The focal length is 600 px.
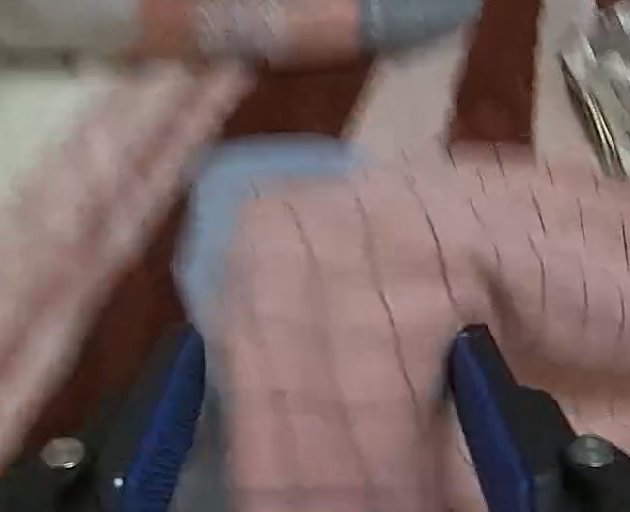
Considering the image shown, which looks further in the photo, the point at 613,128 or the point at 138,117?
the point at 613,128

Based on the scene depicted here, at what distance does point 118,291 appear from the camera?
0.260 m

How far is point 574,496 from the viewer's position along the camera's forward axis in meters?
0.074

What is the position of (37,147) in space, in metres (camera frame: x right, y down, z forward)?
(-0.147, -0.054, 0.286)

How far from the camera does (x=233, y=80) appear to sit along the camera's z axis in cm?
35.4

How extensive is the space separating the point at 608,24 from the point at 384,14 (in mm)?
283

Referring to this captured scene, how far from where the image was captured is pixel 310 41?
0.374m

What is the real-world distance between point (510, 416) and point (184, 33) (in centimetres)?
30.6

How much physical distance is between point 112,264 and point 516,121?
1.039 ft

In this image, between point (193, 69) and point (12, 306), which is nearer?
point (12, 306)

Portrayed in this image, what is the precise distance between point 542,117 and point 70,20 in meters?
0.357

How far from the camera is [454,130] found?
1.304 ft

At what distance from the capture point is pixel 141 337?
0.251 meters

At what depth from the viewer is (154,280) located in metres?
0.269

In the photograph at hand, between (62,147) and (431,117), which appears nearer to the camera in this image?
(62,147)

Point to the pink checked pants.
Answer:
(527, 307)

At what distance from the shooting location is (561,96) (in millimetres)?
478

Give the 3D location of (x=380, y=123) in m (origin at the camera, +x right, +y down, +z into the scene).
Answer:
(0.042, -0.085, 0.375)
